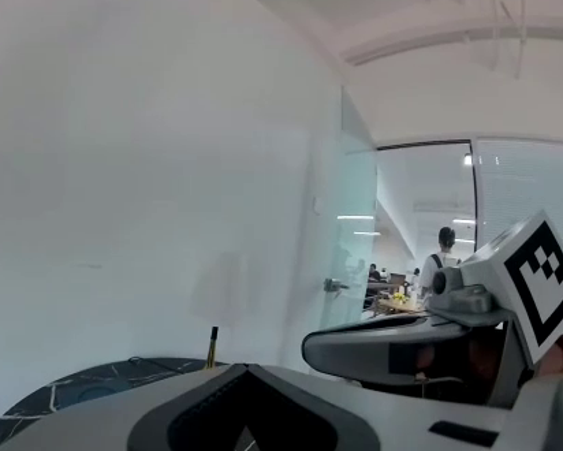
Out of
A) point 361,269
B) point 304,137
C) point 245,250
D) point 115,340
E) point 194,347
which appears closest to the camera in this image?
point 115,340

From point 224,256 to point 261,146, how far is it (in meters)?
0.599

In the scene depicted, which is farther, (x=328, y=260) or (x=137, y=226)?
(x=328, y=260)

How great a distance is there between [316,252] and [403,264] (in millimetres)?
3517

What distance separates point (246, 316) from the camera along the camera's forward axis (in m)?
0.812

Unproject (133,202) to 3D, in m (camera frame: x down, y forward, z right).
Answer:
(-0.078, 0.494, -0.410)

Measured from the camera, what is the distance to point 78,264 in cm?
36.7

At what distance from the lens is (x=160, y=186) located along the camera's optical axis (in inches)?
21.92

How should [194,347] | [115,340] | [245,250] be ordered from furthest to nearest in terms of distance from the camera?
1. [245,250]
2. [194,347]
3. [115,340]

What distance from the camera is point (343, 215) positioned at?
4.396 ft

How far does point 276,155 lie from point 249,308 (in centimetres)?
70.7

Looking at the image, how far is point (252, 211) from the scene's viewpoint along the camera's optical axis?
845mm

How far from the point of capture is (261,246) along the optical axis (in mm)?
884

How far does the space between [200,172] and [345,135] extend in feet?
3.612

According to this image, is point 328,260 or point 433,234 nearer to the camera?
point 328,260

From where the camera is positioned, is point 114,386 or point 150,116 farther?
point 150,116

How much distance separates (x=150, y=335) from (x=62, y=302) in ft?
0.933

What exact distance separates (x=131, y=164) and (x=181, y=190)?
16.9 cm

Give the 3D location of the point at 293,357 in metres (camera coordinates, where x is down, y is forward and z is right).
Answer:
(0.780, 1.086, 0.094)

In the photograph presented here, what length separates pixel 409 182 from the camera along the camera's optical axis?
2.486 metres

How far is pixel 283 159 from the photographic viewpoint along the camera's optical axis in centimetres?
100.5

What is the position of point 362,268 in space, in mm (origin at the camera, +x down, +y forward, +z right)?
(335, 1650, 671)

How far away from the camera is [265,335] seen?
0.903 meters
